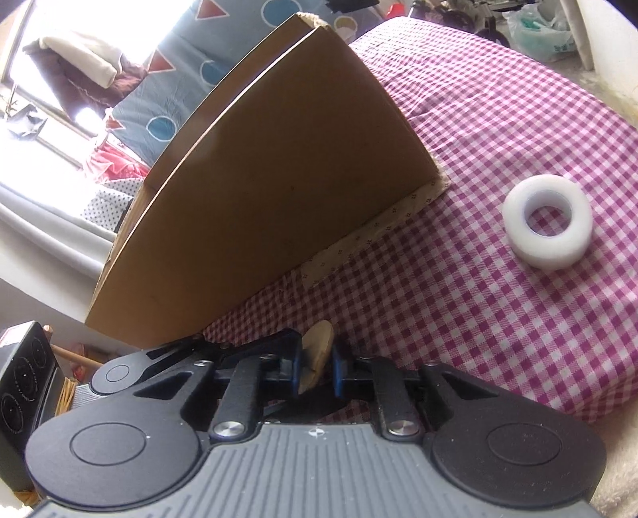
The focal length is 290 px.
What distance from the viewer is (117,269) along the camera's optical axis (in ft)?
0.674

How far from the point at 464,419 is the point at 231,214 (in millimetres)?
165

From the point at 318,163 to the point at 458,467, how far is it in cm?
15.3

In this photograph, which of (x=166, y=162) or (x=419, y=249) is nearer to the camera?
(x=419, y=249)

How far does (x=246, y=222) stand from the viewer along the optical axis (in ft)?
0.609

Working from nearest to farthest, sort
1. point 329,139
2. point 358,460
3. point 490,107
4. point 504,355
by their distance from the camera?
point 358,460, point 504,355, point 329,139, point 490,107

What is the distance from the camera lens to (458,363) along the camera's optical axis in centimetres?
12.4

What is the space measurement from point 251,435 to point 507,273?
5.16 inches

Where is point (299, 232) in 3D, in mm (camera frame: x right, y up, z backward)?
(-12, 27, -199)

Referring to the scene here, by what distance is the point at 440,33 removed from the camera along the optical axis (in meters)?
0.252

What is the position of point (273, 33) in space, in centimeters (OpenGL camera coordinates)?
(-5.5, 30.6, -28.9)

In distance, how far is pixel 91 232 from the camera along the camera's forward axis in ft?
3.454

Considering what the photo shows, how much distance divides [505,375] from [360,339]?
0.084 metres

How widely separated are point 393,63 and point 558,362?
349mm

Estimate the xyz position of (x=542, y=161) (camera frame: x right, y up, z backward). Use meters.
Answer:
(0.130, 0.064, -0.126)

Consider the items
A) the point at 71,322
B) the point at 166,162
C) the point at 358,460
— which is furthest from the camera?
the point at 71,322

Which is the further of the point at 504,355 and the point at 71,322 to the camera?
the point at 71,322

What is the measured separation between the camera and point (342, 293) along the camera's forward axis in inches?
7.56

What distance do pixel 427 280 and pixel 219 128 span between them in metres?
0.136

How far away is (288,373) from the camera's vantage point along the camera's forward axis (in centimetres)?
9.4

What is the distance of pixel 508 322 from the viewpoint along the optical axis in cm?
11.5

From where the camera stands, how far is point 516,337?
4.31 inches

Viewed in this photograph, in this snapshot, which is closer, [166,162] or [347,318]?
[347,318]
